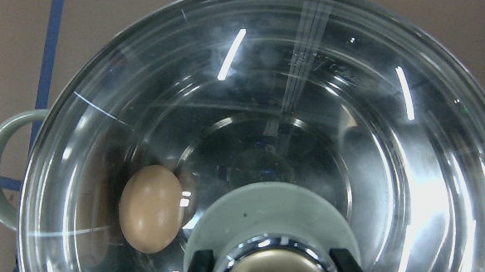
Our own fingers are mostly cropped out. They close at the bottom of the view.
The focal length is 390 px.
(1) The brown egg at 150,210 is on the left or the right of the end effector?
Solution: Left
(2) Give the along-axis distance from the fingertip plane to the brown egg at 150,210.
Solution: About 0.090 metres
